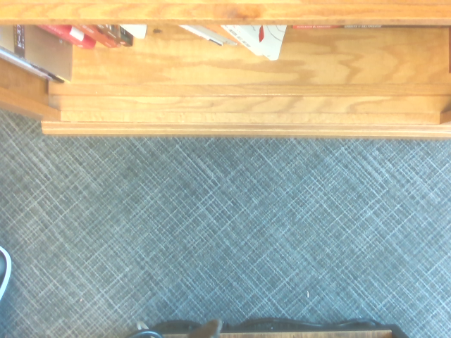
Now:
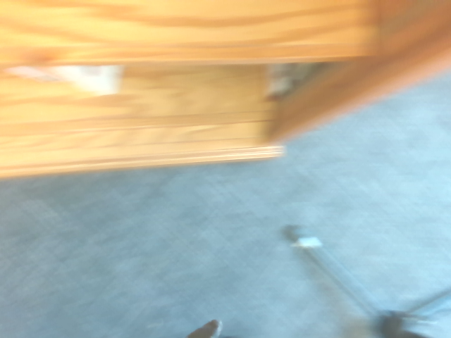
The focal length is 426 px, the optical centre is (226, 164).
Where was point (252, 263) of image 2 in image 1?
[408, 251]
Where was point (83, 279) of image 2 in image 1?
[233, 239]
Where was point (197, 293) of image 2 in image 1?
[344, 271]
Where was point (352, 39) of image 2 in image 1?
out of view
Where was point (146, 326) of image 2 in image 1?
[289, 295]
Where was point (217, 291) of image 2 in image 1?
[365, 274]
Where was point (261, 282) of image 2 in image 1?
[416, 272]
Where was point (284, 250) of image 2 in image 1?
[447, 242]
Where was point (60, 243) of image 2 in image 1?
[215, 202]
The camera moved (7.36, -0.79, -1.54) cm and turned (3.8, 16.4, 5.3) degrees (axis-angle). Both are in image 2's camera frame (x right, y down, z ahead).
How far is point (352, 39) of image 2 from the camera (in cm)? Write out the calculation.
Match in image 1: out of view, so can't triangulate
Depth by eye ~ 55.0 cm
